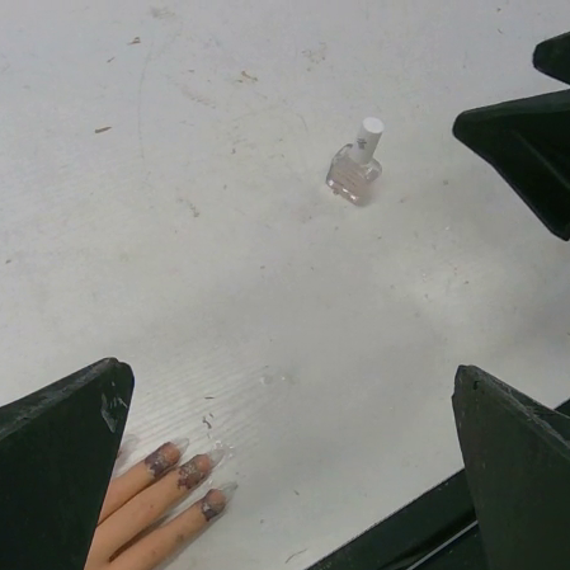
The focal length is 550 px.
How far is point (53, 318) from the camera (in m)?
0.363
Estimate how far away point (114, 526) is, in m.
0.301
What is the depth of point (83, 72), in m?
0.435
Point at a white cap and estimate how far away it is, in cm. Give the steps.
Pixel: (361, 151)
Edge pixels: (357, 161), (377, 118)
Size in pixels = sqrt((377 - 357)^2 + (161 - 118)^2) = 47 px
Actual size: about 3.4 cm
Depth = focal length * actual size / size in pixels = 550 * 3.4 / 47 = 39.8 cm
